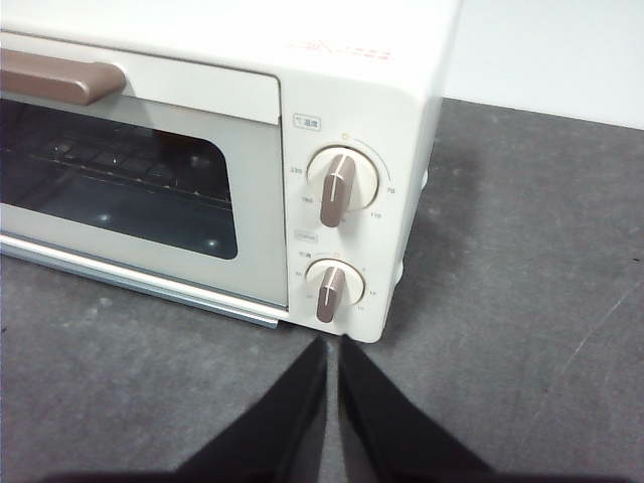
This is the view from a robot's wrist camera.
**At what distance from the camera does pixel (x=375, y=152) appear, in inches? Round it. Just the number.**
8

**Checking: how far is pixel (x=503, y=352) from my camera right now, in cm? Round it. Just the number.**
33

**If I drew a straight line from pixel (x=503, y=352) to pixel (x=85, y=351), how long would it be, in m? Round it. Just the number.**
0.30

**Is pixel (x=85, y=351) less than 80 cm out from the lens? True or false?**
true

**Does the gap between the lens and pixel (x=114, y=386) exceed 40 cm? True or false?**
false

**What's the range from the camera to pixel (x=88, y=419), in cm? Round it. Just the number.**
28

